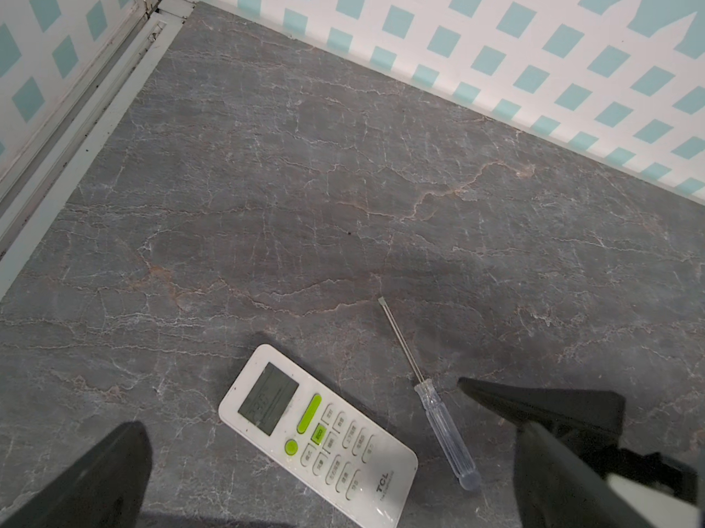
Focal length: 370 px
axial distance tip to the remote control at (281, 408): 11.7 cm.
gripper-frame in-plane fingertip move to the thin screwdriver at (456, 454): Right 10.3 cm, then down 18.0 cm.
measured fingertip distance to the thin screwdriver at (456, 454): 24.0 cm.
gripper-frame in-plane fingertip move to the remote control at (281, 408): Left 2.9 cm, then down 12.5 cm.
